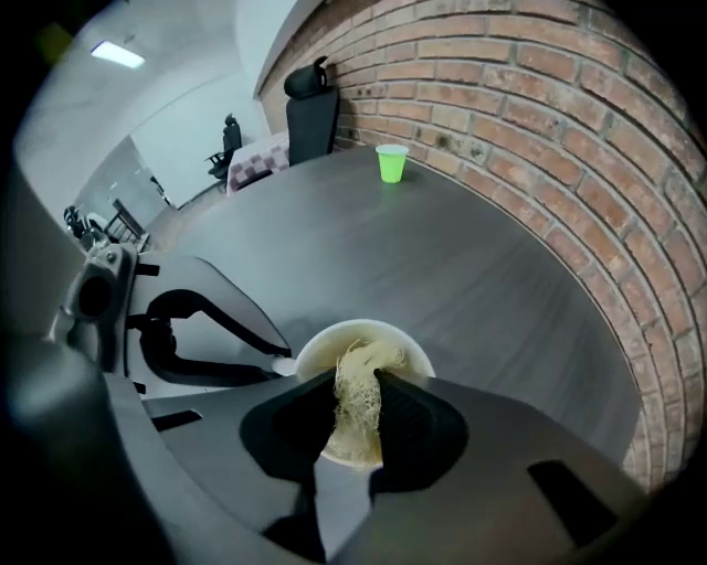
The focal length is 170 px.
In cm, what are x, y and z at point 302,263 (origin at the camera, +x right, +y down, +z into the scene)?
(-8.9, -3.4, 26.2)

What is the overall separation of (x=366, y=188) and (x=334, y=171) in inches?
6.17

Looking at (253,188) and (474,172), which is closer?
(474,172)

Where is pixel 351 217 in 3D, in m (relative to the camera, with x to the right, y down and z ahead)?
(-0.010, -0.129, 0.312)

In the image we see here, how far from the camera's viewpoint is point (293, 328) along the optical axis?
0.21 m

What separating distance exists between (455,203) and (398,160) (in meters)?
0.16

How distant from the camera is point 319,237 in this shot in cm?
29.0

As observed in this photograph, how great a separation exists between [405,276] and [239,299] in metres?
0.20

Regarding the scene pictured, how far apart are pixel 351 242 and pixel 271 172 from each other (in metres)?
1.06

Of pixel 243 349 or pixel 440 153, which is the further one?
pixel 440 153

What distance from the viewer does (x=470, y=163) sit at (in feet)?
1.02

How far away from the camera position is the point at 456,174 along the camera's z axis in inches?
14.17

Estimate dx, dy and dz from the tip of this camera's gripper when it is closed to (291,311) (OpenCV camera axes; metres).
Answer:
(-0.083, -0.015, 0.113)

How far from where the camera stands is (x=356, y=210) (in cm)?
32.4

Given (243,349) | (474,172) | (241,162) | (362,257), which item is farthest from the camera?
(241,162)

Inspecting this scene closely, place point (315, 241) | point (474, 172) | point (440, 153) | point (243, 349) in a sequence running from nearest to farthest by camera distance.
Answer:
point (243, 349), point (315, 241), point (474, 172), point (440, 153)

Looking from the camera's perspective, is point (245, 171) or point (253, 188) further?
point (245, 171)

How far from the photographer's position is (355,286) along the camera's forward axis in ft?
0.76

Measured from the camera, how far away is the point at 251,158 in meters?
0.79

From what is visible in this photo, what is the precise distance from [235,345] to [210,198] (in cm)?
353.4

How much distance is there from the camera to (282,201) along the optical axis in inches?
14.85

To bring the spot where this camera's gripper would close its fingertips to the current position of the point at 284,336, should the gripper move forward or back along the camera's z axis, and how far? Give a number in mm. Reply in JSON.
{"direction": "forward", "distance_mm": 95}

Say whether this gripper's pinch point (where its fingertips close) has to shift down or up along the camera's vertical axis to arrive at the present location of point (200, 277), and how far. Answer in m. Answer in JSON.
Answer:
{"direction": "up", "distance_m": 0.057}

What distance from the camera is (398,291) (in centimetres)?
22.1

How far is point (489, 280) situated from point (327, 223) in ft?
0.97

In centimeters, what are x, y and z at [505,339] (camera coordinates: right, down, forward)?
(19.3, 7.2, 17.0)

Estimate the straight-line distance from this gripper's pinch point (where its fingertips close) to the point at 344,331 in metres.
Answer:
0.02
